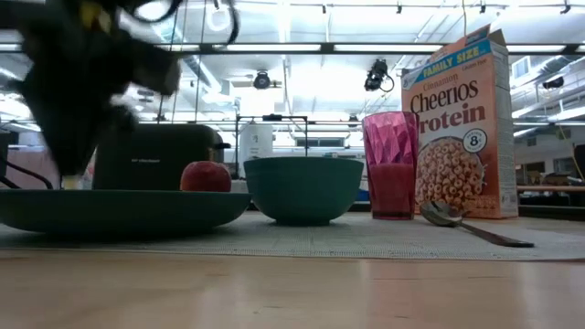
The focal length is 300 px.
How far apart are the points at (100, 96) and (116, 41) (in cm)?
5.2
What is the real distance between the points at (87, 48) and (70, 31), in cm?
2.5
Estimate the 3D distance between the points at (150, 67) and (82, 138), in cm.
8.2
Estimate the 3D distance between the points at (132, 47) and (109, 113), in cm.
6.5
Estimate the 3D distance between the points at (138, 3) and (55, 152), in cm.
15.1
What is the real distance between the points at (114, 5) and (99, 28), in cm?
4.8
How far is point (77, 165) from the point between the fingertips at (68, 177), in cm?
1.3
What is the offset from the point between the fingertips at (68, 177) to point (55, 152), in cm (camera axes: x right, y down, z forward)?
-0.3, -2.1, -0.9
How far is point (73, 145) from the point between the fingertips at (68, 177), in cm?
2.8
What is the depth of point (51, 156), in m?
0.235
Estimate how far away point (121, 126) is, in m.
0.351
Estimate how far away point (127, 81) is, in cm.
29.2
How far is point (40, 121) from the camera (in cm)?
23.3
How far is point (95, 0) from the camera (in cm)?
27.1
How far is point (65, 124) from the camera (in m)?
0.239
